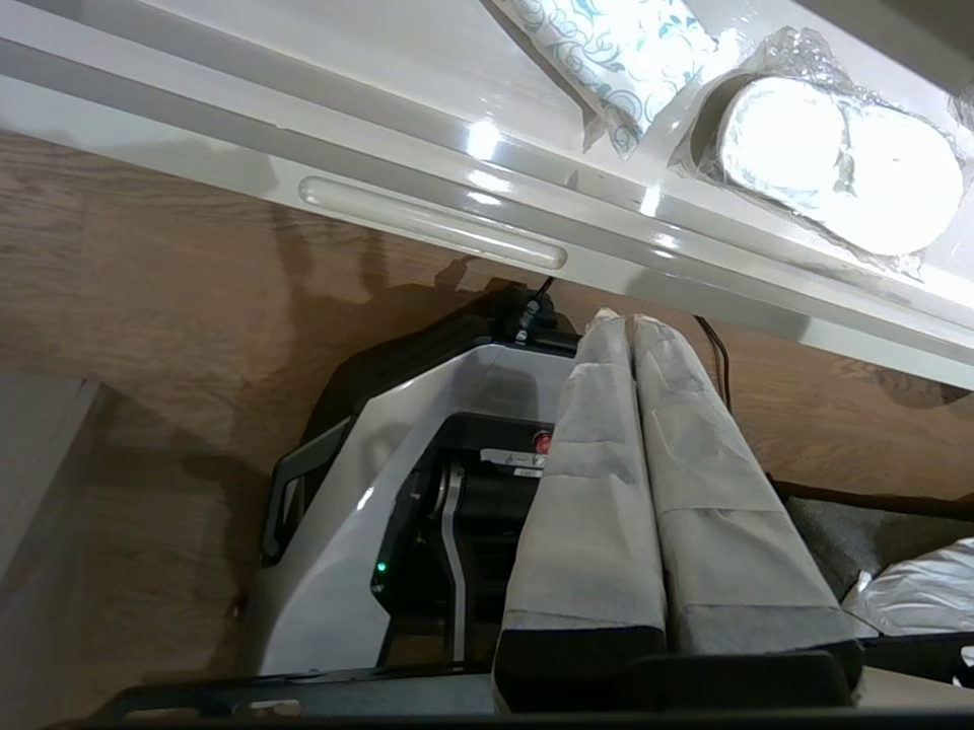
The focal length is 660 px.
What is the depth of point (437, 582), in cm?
89.9
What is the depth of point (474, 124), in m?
0.485
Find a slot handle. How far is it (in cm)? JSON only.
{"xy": [431, 222], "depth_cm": 28.4}
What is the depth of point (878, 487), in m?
1.534
